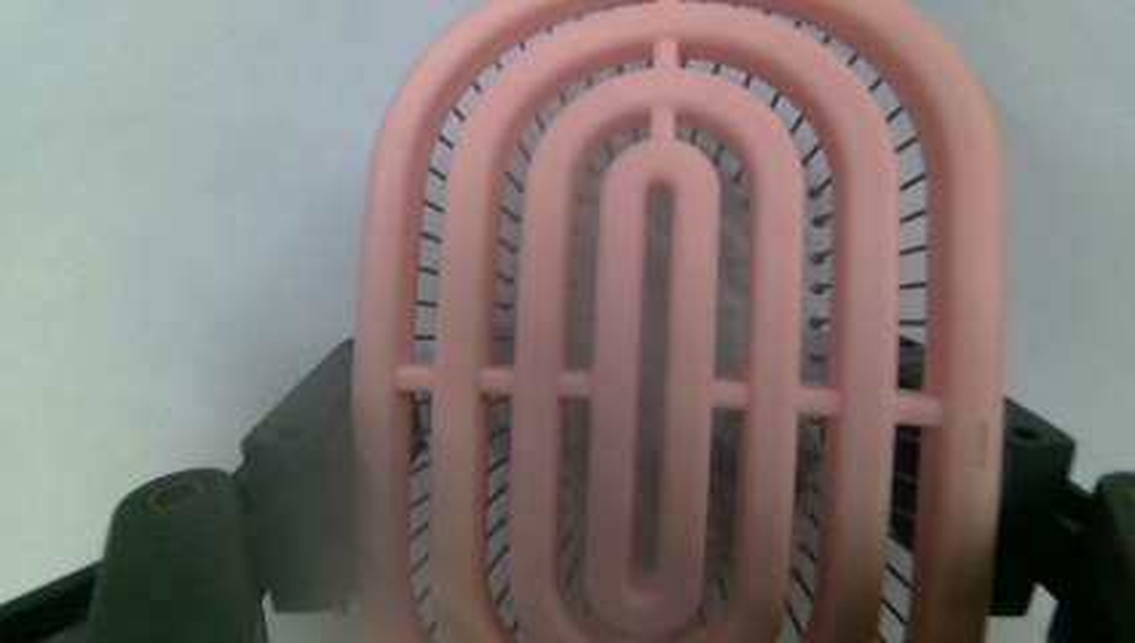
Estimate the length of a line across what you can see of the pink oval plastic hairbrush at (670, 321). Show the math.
Real size ≈ 7.1 cm
Edge pixels: (360, 321), (1002, 321)
Size in pixels = 1002 − 360 = 642 px
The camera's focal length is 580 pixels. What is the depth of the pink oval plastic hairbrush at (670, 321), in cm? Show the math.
Depth = focal length × real size ÷ size in pixels = 580 × 7.1 ÷ 642 = 6.4 cm
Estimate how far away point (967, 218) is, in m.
0.061
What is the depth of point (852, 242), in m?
0.063
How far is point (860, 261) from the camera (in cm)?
6.2
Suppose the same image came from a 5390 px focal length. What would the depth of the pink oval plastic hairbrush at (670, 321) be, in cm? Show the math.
Depth = focal length × real size ÷ size in pixels = 5390 × 7.1 ÷ 642 = 59.6 cm
